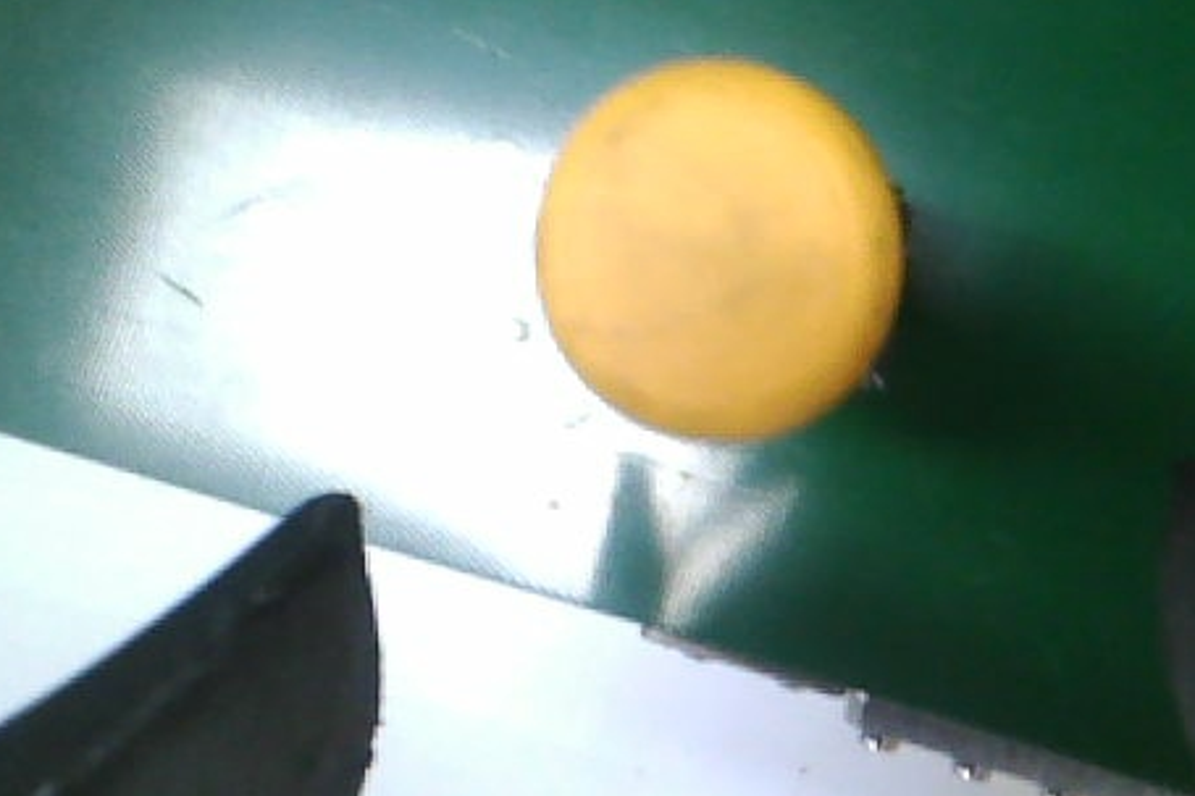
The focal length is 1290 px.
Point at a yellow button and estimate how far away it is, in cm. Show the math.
Position in the image: (720, 232)
Endpoints: (719, 59), (719, 437)
Span in the image = 437 - 59 = 378 px
Real span ≈ 3.4 cm
Depth = focal length × real span / span in the image = 1290 × 3.4 / 378 = 11.6 cm
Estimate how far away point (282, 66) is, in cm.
21.1
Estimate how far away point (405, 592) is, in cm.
27.4
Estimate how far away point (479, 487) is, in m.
0.20
